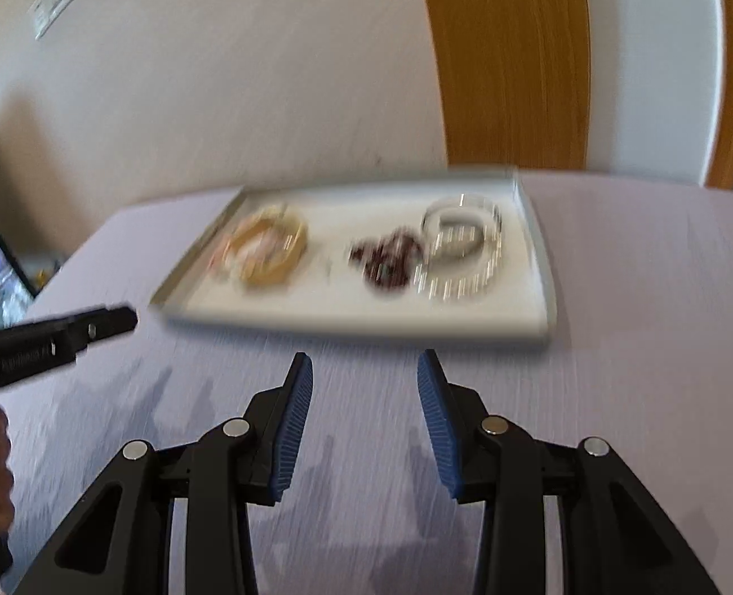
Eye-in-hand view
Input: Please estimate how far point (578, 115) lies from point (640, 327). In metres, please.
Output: About 0.236 m apart.
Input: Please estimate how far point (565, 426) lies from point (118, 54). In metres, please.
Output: About 0.661 m apart.
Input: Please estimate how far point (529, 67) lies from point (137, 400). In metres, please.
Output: About 0.456 m apart.
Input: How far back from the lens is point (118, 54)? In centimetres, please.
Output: Looks like 32.1 cm.
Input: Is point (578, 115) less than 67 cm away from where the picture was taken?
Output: Yes
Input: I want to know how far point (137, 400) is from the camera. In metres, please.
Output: The depth is 0.216 m.
